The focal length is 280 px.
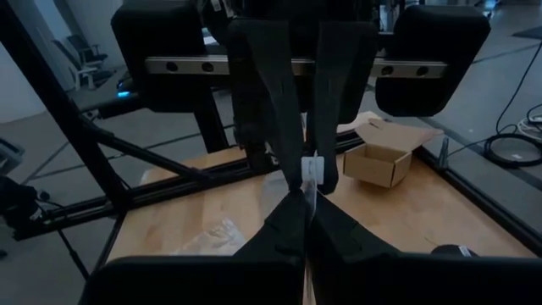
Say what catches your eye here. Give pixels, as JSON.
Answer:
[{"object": "small cardboard box", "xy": [381, 161]}]

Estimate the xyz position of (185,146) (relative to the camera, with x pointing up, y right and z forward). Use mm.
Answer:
(75, -841, 2606)

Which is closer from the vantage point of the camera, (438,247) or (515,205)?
(438,247)

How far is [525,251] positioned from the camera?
405 millimetres

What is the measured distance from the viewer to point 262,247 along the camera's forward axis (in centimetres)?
6.1

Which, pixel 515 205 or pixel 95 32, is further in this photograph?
pixel 95 32

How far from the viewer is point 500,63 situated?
8.933 ft

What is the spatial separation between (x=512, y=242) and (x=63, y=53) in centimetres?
460.4

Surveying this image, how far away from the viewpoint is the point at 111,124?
3561 millimetres

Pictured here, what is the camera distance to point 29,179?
2627mm

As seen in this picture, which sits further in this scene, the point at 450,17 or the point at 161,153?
the point at 161,153

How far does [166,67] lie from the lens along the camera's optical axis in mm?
150

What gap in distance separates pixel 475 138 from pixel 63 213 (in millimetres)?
2207

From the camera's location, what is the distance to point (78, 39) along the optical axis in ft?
13.849

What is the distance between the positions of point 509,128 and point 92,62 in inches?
196.86

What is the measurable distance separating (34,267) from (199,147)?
137.1 centimetres

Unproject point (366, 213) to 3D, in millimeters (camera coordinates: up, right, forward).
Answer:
(-114, 178, 530)

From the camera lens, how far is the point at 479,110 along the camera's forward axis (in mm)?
2096
